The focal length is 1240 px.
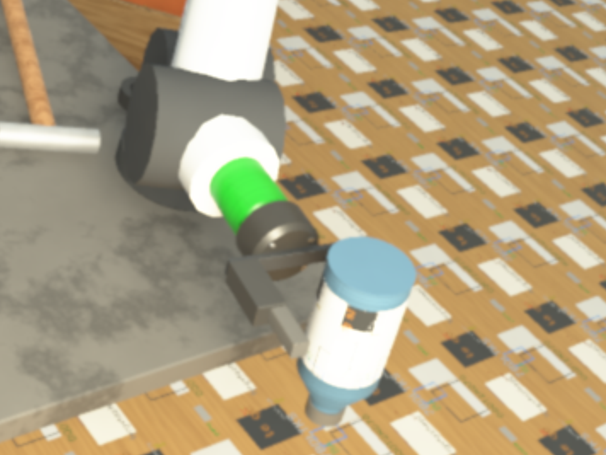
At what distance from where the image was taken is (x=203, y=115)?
3.382 feet

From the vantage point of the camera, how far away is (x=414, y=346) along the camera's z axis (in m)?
2.312

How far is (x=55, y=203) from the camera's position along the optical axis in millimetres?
1234

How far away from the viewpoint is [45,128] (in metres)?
1.282

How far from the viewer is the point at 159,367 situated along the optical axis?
1105 mm

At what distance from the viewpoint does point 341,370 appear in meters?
0.888

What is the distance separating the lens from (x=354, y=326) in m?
0.862

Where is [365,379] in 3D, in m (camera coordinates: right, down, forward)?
(0.044, 0.108, 0.898)

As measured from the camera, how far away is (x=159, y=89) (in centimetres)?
102.2

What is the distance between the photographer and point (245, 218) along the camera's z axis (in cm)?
97.4
